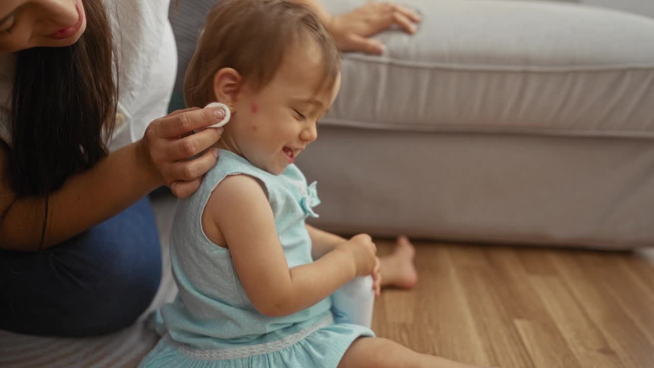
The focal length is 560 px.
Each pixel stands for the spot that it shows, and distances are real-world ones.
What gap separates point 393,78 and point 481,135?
22cm

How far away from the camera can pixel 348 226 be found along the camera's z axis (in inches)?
47.4

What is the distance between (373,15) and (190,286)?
66 centimetres

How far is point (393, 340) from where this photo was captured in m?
0.90

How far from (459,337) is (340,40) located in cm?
58

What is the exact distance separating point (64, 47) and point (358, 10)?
59 cm

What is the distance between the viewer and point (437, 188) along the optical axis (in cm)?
116

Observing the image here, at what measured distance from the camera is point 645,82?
106 cm

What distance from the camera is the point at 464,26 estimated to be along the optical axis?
43.6 inches

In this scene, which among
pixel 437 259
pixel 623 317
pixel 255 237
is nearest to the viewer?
pixel 255 237

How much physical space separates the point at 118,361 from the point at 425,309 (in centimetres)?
51

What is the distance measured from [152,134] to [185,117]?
81 millimetres

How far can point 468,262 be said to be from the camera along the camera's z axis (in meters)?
1.17

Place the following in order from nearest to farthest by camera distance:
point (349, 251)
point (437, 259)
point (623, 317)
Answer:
point (349, 251), point (623, 317), point (437, 259)

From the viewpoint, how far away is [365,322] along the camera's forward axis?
819 mm

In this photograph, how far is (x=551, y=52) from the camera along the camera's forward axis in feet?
3.48

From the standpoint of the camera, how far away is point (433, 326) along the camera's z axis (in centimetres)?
95

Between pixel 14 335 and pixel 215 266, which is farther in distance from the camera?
pixel 14 335

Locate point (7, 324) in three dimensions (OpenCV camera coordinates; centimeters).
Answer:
(-48, 21, 84)

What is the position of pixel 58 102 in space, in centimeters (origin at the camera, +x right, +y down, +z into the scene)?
(-34, -10, 70)

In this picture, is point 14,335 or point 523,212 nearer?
point 14,335

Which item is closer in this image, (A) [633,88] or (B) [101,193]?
(B) [101,193]

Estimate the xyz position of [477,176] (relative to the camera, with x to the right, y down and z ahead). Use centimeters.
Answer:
(31, -2, 115)
